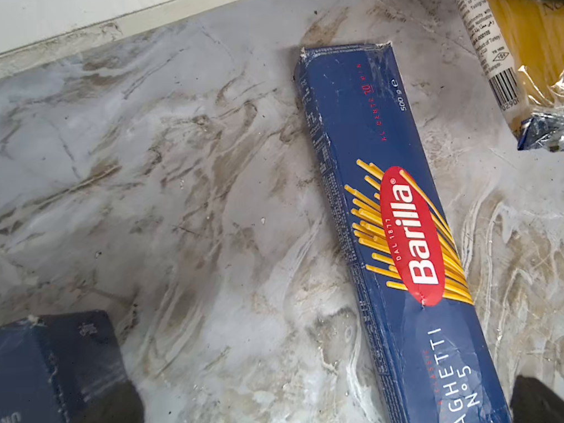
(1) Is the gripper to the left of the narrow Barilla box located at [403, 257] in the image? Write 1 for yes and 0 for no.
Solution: 1
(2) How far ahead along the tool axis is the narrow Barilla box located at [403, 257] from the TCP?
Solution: around 123 millimeters
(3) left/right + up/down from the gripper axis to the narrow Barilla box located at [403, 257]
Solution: right: 45 millimeters, then down: 51 millimeters
